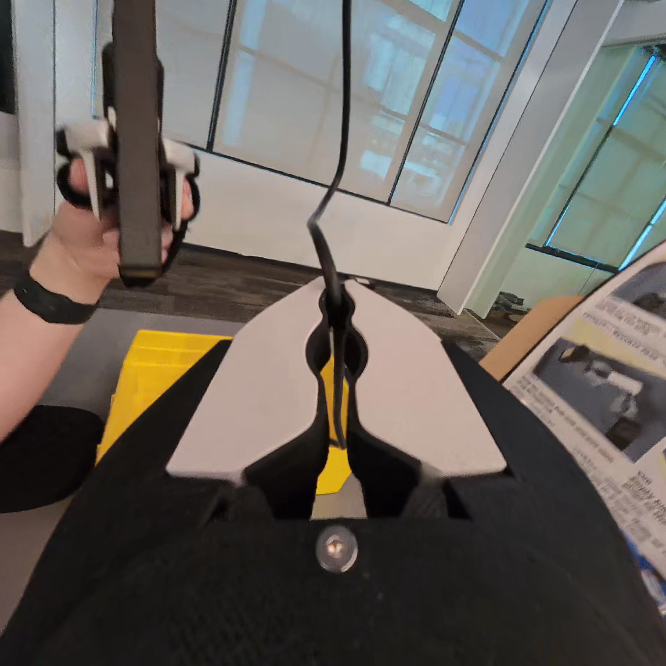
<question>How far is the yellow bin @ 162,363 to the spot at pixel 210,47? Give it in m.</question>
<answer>2.57 m</answer>
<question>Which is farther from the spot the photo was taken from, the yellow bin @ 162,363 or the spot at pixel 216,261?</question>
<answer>the spot at pixel 216,261</answer>
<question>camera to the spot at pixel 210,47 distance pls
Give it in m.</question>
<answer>2.15 m</answer>
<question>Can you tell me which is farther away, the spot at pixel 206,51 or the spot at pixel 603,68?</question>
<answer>the spot at pixel 603,68</answer>
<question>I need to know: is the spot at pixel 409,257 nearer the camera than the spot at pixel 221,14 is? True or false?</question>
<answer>false</answer>
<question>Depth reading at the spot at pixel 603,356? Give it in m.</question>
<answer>0.36 m</answer>
